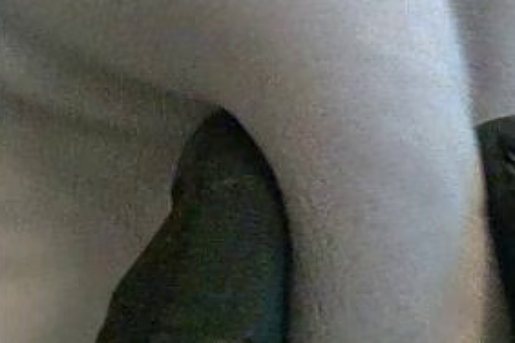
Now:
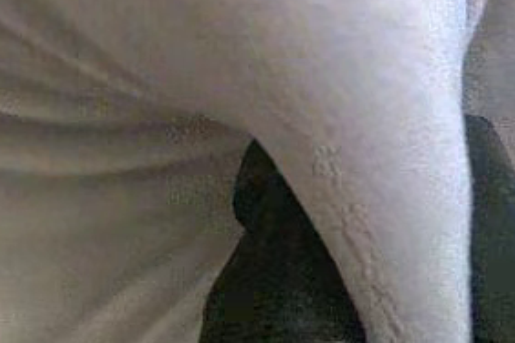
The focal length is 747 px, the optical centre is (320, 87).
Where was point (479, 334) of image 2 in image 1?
on the gripper
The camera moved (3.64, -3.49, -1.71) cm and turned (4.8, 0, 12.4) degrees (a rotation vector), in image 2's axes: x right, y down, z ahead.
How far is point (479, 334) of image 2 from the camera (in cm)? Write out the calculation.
Same point in image 1: it moves with the camera, so can't triangulate
Depth by eye ≈ 5.7 cm
